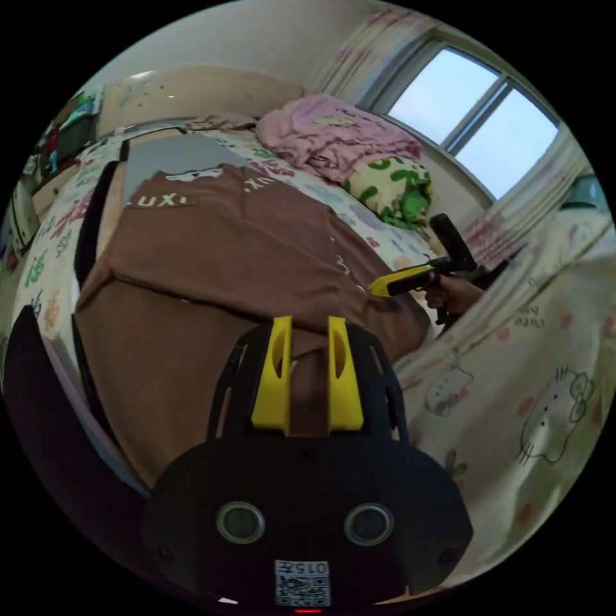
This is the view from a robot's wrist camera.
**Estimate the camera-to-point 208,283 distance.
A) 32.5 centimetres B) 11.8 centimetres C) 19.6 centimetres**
A

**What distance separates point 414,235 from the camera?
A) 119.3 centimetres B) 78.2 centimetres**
A

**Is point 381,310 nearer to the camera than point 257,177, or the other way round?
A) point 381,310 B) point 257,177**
A

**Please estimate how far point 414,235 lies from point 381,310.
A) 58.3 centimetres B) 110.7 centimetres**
B

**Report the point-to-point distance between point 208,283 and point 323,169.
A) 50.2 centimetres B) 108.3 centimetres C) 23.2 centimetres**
B

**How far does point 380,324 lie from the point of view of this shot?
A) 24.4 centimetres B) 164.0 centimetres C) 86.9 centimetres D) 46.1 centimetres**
D

